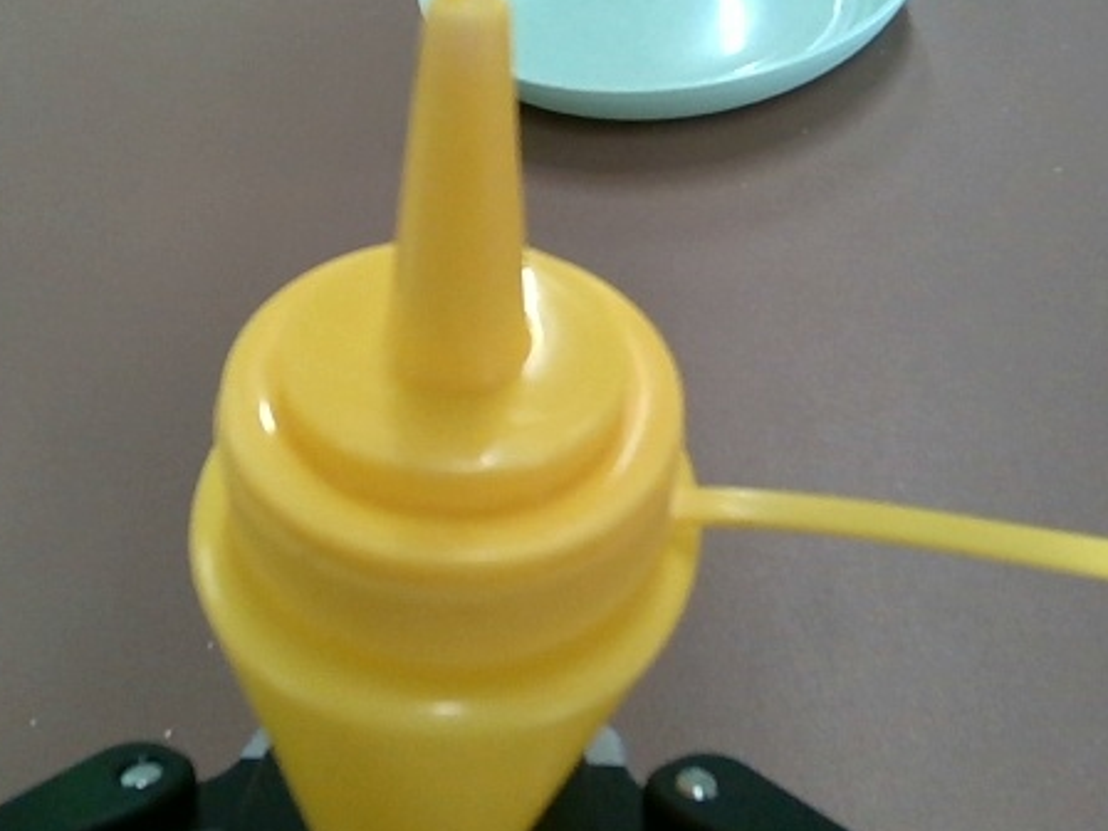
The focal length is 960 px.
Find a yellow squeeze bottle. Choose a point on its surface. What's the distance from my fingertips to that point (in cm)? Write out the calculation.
Where the fingertips would meet: at (459, 684), depth ≈ 16.4 cm
Yellow squeeze bottle: at (443, 555), depth ≈ 6.7 cm
Ahead = object depth - fingertip depth = 6.7 - 16.4 = -9.7 cm
Right of the fingertips ≈ 0.5 cm
Down from the fingertips ≈ -4.4 cm
Total distance = √(ahead² + right² + down²) = √((-9.7)² + 0.5² + (-4.4)²) = 10.7 cm
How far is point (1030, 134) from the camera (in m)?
0.313
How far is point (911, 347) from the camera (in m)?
0.264
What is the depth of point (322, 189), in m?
0.353
